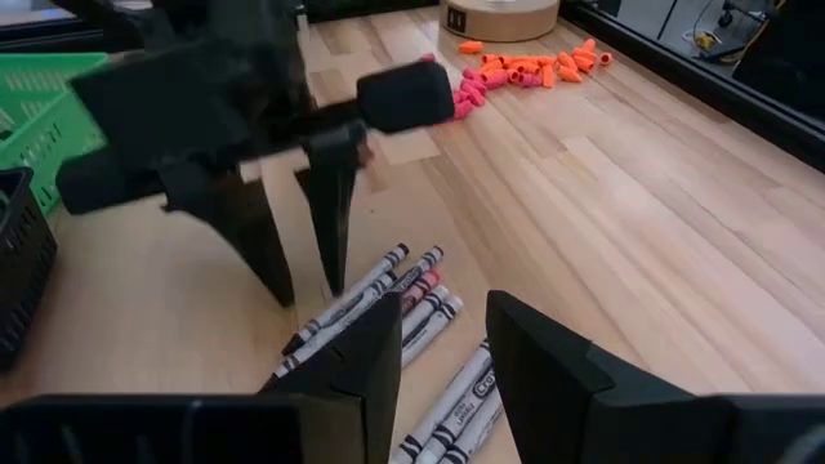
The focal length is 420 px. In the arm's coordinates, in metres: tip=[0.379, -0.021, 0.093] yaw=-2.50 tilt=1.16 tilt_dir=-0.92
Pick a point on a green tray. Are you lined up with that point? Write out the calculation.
Green tray: at (47, 120)
Spot straight below the gripper: (439, 441)
Offset right in the image ≈ -0.252 m
Offset up in the image ≈ 0.184 m
Image right, in the arm's axes = (cos(yaw), sin(yaw)) = (cos(-2.50), sin(-2.50)) = (-0.801, -0.598)
Image up, in the arm's axes = (-sin(yaw), cos(yaw)) = (0.598, -0.801)
Move = offset right * image right + offset up * image up = -0.252 * (-0.801, -0.598) + 0.184 * (0.598, -0.801) = (0.312, 0.003) m
New position = tip + move = (0.379, -0.021) + (0.312, 0.003) = (0.691, -0.018) m
Length of the move = sqrt(0.312^2 + 0.003^2) = 0.312 m
Lined up (within 0.02 m)? 0.312 >= 0.02, so no
